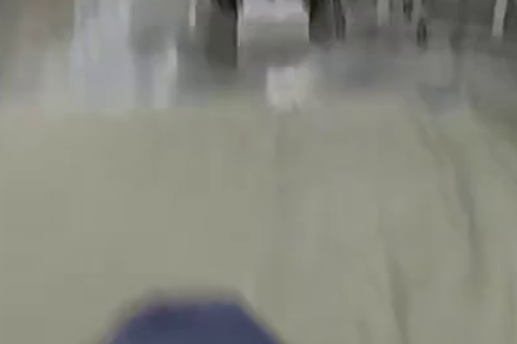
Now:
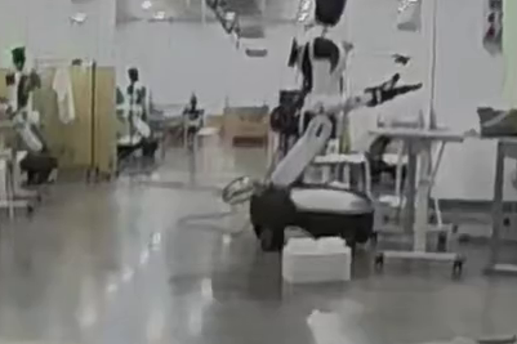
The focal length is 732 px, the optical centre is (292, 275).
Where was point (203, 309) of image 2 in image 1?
[168, 78]
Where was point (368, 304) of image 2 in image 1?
[326, 69]
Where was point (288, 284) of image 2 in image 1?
[244, 45]
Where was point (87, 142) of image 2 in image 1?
out of view
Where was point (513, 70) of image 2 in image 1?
out of view
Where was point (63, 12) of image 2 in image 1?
out of view
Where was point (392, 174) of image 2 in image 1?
out of view
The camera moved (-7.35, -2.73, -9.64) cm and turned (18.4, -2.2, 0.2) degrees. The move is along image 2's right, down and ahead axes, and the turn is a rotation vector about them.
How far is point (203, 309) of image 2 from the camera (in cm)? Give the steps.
Match in image 1: (168, 78)
Lens distortion: too large to triangulate
Depth ≈ 314.5 cm
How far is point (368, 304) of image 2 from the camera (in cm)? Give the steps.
Match in image 1: (326, 69)
Lens distortion: too large to triangulate
Depth ≈ 321.9 cm
